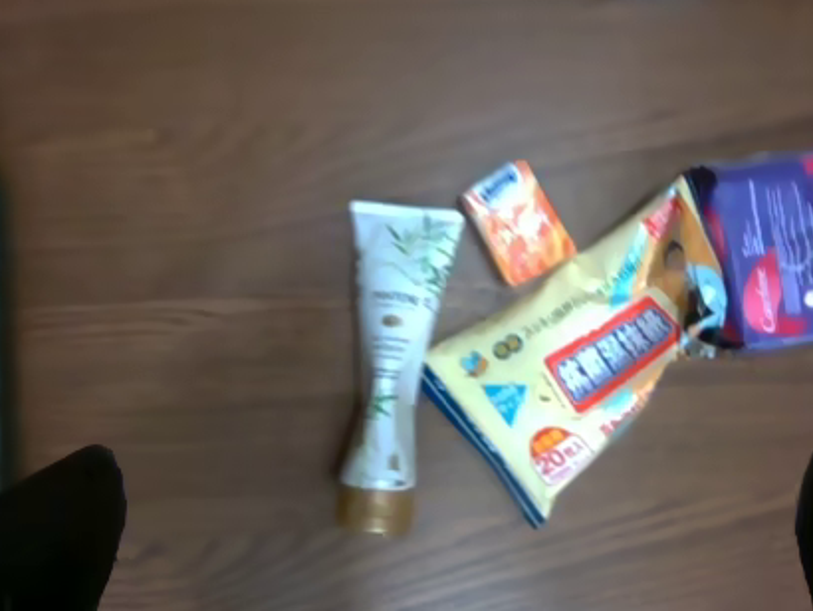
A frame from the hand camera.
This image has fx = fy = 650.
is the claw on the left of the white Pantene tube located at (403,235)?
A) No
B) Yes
A
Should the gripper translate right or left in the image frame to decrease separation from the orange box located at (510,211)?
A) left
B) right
B
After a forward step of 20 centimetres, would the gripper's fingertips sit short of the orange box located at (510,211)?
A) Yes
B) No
A
